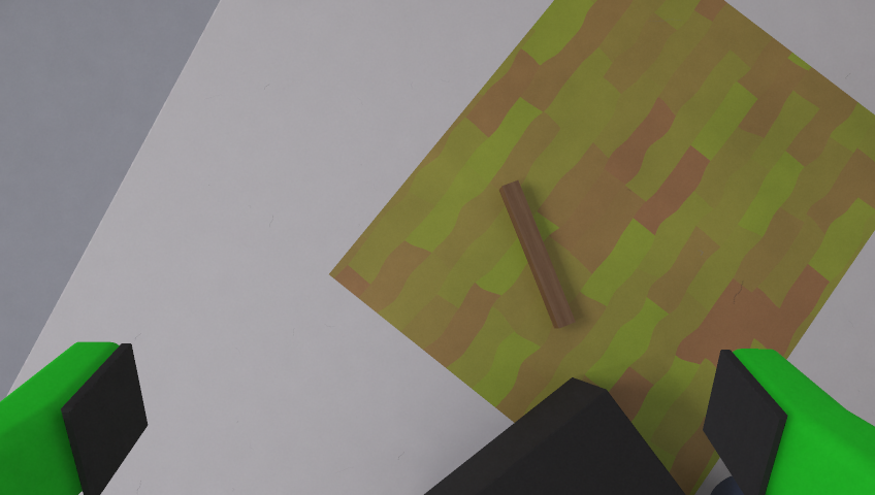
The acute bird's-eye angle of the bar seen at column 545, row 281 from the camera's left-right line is 69 deg.
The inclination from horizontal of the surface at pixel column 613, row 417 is 0 deg.
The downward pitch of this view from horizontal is 83 deg.
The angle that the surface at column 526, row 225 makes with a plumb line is 90 deg.
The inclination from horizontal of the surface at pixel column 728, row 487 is 90 deg.
